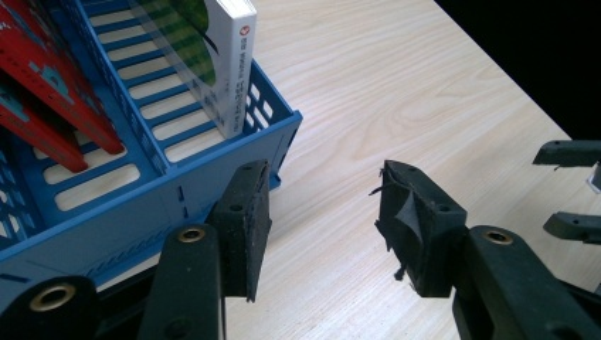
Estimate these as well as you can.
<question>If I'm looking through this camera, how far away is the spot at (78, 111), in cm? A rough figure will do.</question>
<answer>19</answer>
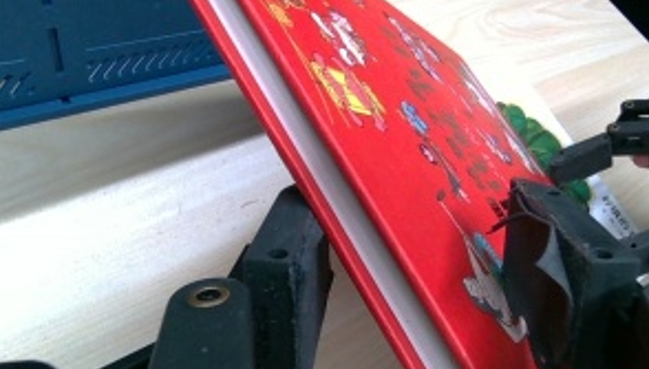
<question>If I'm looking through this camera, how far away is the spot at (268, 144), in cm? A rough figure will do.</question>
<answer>26</answer>
